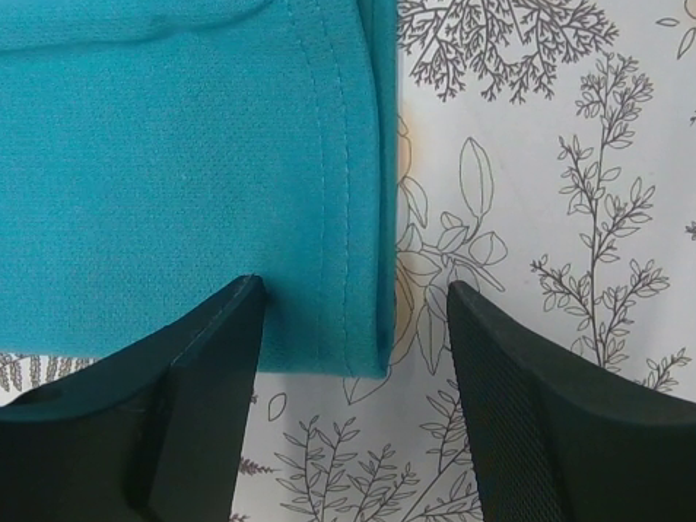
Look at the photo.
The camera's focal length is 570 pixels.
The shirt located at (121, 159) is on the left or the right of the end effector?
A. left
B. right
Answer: A
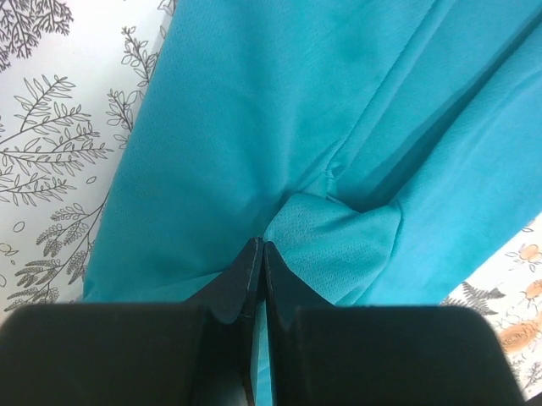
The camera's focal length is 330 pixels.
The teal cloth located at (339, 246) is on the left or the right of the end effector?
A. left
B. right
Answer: B
